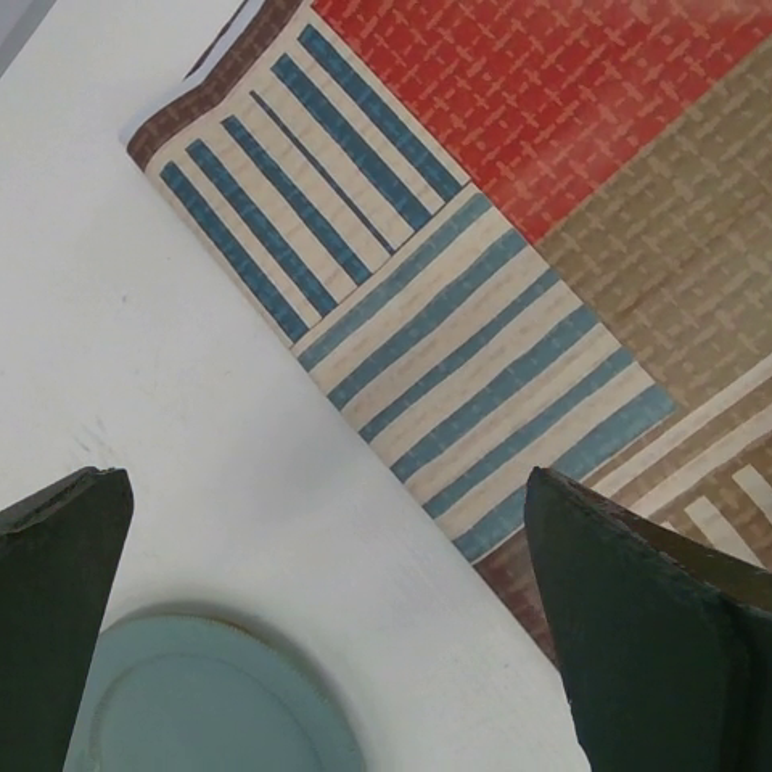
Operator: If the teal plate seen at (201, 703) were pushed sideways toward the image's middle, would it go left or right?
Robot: right
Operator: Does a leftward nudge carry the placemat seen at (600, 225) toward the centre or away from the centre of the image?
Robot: toward the centre
